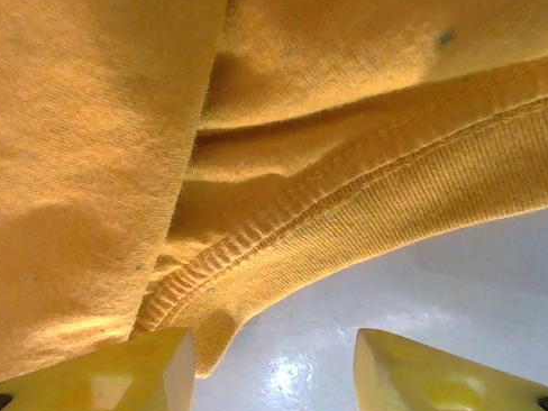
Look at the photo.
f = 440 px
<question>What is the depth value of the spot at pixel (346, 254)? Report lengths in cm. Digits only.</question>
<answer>9.9</answer>
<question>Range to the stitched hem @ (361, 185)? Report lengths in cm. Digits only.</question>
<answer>9.0</answer>
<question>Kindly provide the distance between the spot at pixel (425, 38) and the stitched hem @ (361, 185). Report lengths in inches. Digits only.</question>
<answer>1.2</answer>
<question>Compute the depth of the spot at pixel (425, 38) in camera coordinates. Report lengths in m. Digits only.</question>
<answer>0.075</answer>
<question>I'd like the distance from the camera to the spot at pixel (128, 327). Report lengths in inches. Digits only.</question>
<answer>4.4</answer>
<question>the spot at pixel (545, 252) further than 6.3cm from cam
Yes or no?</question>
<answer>Yes</answer>
